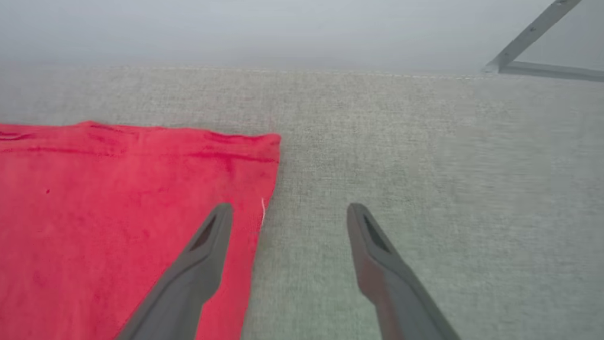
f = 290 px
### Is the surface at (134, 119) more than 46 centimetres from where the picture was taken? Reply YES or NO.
NO

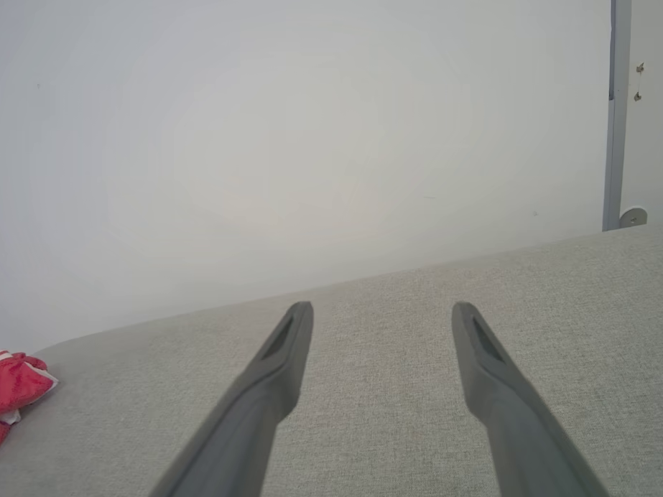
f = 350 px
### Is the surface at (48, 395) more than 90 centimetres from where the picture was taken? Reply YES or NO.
NO

